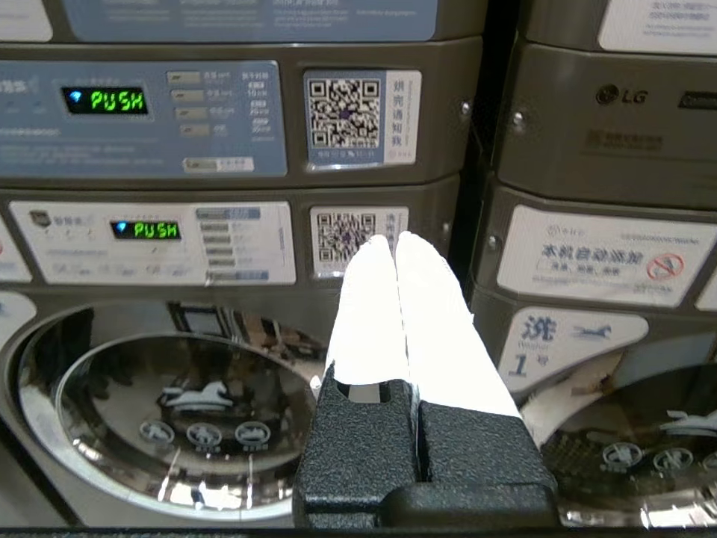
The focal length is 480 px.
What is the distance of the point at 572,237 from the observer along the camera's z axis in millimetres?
485

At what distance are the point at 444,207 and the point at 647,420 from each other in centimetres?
44.3

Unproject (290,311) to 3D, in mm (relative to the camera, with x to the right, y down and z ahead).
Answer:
(-81, 49, 573)

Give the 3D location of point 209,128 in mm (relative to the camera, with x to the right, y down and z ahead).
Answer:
(-131, -123, 425)

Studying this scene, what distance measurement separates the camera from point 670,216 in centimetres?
45.7

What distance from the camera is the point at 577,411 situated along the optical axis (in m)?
0.657

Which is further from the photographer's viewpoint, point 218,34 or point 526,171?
point 526,171

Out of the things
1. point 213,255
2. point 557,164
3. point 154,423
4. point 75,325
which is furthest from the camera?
point 154,423

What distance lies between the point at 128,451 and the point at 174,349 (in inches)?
10.77

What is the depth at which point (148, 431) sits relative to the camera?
0.745 metres

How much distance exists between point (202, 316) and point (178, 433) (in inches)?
10.74

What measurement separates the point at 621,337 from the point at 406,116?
36.1 centimetres

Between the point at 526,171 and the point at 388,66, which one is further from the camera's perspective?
the point at 526,171

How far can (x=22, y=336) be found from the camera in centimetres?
60.0

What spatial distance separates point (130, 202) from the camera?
473 mm

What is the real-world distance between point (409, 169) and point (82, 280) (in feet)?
1.240

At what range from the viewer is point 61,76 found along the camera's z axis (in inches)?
15.52

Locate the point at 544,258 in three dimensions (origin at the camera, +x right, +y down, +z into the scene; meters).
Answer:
(0.191, -0.011, 0.503)

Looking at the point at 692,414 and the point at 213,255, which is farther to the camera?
the point at 692,414

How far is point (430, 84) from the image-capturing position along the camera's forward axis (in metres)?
0.413

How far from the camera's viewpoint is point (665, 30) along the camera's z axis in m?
0.361

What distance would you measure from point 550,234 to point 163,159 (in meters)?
0.376

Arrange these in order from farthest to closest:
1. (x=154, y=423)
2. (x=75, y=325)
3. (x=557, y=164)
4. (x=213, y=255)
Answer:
1. (x=154, y=423)
2. (x=75, y=325)
3. (x=213, y=255)
4. (x=557, y=164)
